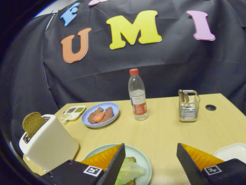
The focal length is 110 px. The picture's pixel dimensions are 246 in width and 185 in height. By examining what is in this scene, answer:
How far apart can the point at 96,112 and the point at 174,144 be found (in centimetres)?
42.4

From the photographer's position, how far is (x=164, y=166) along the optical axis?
0.20 meters

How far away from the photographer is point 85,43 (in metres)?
0.72

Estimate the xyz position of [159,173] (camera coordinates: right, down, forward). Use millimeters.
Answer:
(74, 239, 180)

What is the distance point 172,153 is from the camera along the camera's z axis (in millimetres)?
230

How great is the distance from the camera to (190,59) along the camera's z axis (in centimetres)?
56.8

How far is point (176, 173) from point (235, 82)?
2.793ft

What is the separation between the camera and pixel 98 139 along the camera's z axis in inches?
15.03

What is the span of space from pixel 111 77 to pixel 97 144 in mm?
537

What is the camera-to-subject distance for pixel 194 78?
0.61m

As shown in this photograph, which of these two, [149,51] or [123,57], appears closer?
[149,51]

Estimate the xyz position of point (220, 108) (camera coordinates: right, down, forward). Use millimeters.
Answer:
(440, 80, 322)

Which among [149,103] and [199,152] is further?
[149,103]

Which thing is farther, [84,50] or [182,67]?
[84,50]

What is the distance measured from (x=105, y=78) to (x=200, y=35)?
769 mm

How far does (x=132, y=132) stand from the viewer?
0.38 meters

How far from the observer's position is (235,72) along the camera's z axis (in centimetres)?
42.8
